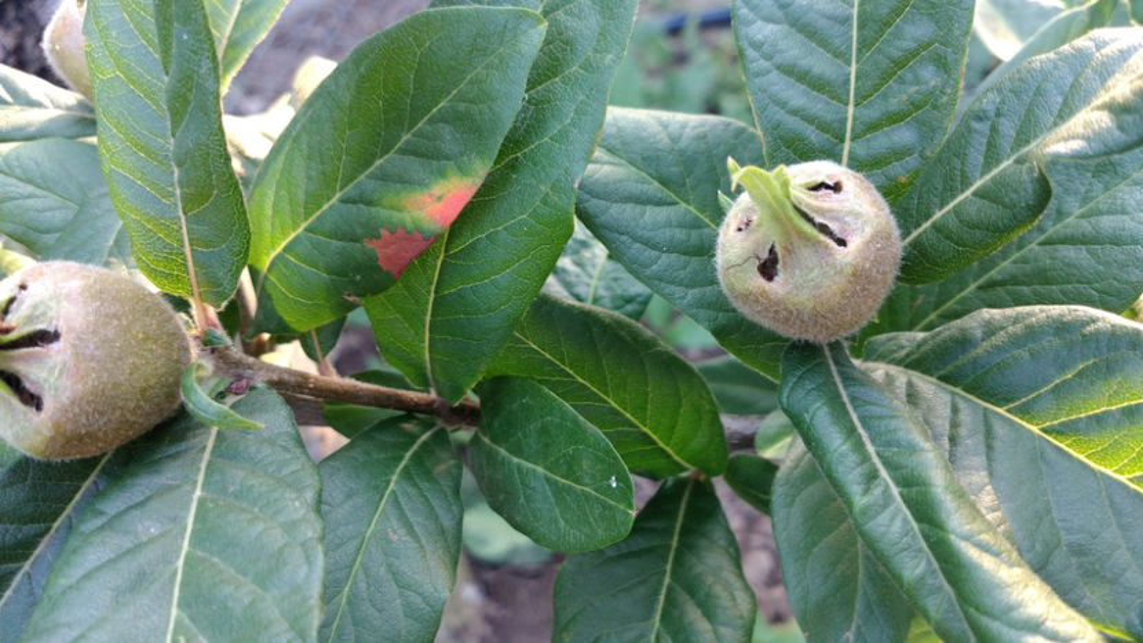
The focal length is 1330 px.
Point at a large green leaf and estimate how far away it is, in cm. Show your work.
Pixel: (386, 156)
Opposite edges: (259, 321), (507, 10)
Size in pixels = sqrt((507 - 259)^2 + (321 - 10)^2) = 398 px
Real size ≈ 7.9 cm
Distance from the camera = focal length * real size / size in pixels = 1330 * 7.9 / 398 = 26.4 cm
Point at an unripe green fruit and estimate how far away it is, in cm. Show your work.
Pixel: (807, 249)
Opposite edges: (734, 203), (884, 298)
Size in pixels = sqrt((884 - 734)^2 + (298 - 203)^2) = 178 px
Real size ≈ 3.4 cm
Distance from the camera = focal length * real size / size in pixels = 1330 * 3.4 / 178 = 25.4 cm
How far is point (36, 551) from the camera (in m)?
0.262
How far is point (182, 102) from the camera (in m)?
0.248
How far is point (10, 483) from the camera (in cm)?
26.2
